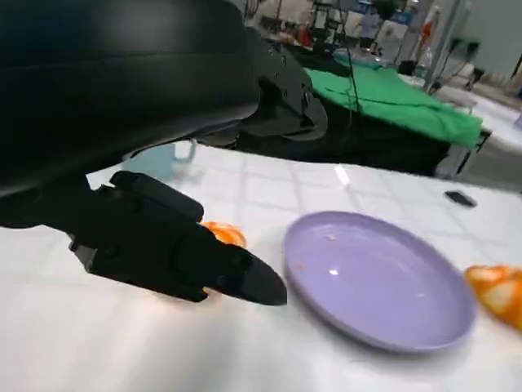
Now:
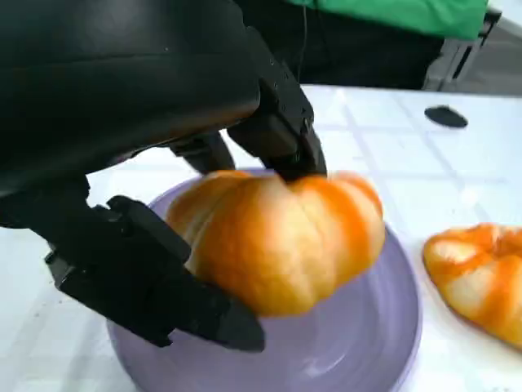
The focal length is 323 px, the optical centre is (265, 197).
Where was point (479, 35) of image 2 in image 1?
[476, 145]
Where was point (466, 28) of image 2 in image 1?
[466, 138]
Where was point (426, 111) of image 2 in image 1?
[444, 193]
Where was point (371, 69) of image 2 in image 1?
[394, 160]
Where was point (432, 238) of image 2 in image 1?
[468, 268]
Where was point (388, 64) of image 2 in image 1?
[408, 158]
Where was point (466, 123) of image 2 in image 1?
[476, 204]
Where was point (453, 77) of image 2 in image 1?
[457, 173]
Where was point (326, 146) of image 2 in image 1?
[381, 207]
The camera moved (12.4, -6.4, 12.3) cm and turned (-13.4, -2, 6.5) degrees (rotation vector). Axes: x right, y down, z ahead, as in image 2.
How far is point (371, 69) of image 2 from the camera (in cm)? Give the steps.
In image 1: (394, 160)
Lens distortion: small
Corrected for the turn = (394, 160) rotated by (13.4, 2, -6.5) degrees = (406, 62)
Parallax in x = 406 - 371 = 35 px
Pixels from centre = 406 - 265 = 141 px
Depth = (focal length * move right - pixels from centre * move ahead) / parallax = (323 * 12.4 - 141 * 12.3) / 35 = (4005.2 - 1734.3) / 35 = 2270.9 / 35 = 64.9 cm
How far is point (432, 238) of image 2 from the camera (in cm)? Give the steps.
In image 1: (468, 268)
Lens distortion: small
Corrected for the turn = (468, 268) rotated by (13.4, 2, -6.5) degrees = (483, 168)
Parallax in y = 168 - 238 = -70 px
Pixels from centre = 168 - 197 = -29 px
Depth = (focal length * move down - pixels from centre * move ahead) / parallax = (323 * (-6.4) - (-29) * 12.3) / (-70) = (-2067.2 - (-356.7)) / (-70) = -1710.5 / (-70) = 24.4 cm
